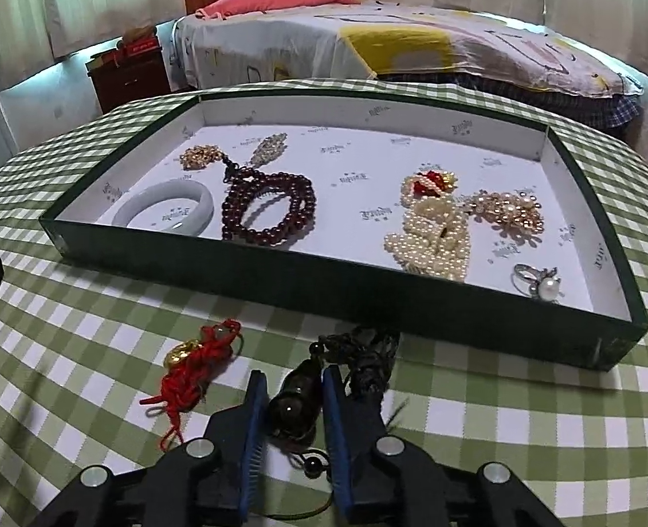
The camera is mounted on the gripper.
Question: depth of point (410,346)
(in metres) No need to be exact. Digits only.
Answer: 0.14

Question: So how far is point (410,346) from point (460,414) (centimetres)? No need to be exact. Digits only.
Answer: 3

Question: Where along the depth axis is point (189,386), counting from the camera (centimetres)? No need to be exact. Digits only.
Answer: 12

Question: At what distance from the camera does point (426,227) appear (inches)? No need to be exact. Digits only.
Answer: 7

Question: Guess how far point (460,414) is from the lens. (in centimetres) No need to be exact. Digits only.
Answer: 11

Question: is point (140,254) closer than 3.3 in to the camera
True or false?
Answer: False.

